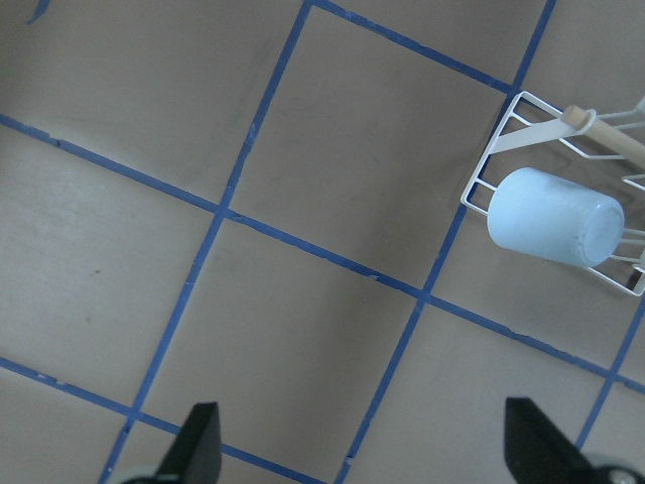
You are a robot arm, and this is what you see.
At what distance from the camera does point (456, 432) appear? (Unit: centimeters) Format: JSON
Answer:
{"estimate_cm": 50.8}
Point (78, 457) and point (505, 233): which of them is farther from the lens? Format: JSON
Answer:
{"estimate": "point (78, 457)"}
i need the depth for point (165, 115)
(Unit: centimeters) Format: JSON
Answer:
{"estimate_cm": 46.2}
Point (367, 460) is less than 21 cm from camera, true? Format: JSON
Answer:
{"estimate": false}
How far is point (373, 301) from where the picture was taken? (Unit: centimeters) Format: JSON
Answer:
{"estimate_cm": 49.1}
